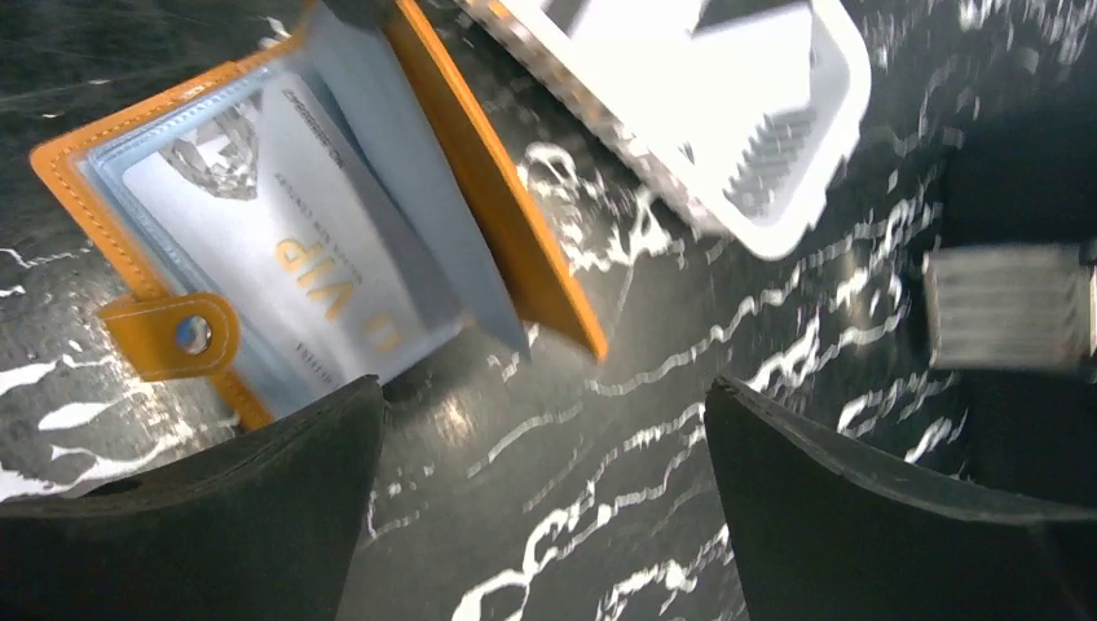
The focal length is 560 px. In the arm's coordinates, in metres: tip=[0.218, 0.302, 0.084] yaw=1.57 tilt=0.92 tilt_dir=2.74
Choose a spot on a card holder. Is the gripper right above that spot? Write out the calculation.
Card holder: at (299, 201)
Going straight down, the gripper lands at: (460, 359)
Gap right in the picture ≈ -0.055 m
Gap up in the picture ≈ 0.053 m
Picture right, in the arm's axes = (cos(yaw), sin(yaw)) = (cos(1.57), sin(1.57)) = (0.001, 1.000)
Picture up, in the arm's axes = (-sin(yaw), cos(yaw)) = (-1.000, 0.001)
Move = gap right × picture right + gap up × picture up = -0.055 × (0.001, 1.000) + 0.053 × (-1.000, 0.001) = (-0.053, -0.055) m
Goal = tip + move = (0.218, 0.302) + (-0.053, -0.055) = (0.165, 0.247) m
Length of the move = √((-0.053)² + (-0.055)²) = 0.076 m
Lined up (within 0.02 m)? 0.076 ≥ 0.02, so no
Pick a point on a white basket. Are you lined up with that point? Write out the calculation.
White basket: at (763, 203)
Going straight down, the gripper lands at: (460, 359)
Gap right in the picture ≈ 0.121 m
Gap up in the picture ≈ 0.061 m
Picture right, in the arm's axes = (cos(yaw), sin(yaw)) = (cos(1.57), sin(1.57)) = (0.001, 1.000)
Picture up, in the arm's axes = (-sin(yaw), cos(yaw)) = (-1.000, 0.001)
Move = gap right × picture right + gap up × picture up = 0.121 × (0.001, 1.000) + 0.061 × (-1.000, 0.001) = (-0.061, 0.121) m
Goal = tip + move = (0.218, 0.302) + (-0.061, 0.121) = (0.157, 0.423) m
Length of the move = √((-0.061)² + 0.121²) = 0.136 m
Lined up (within 0.02 m)? 0.136 ≥ 0.02, so no
